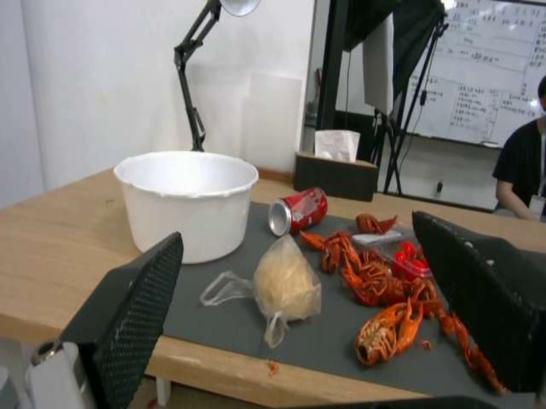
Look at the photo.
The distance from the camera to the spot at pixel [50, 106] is 97 centimetres.
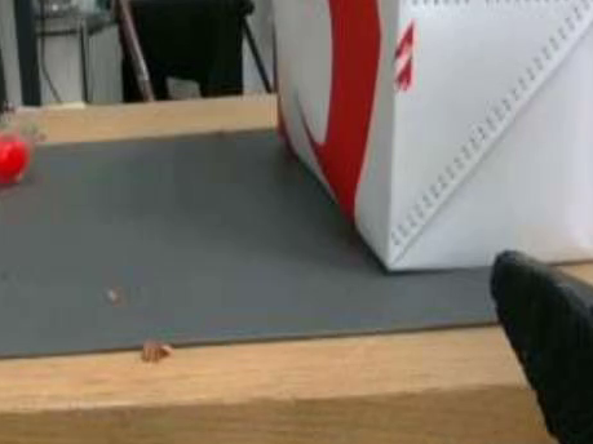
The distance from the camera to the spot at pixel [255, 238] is 36 centimetres.
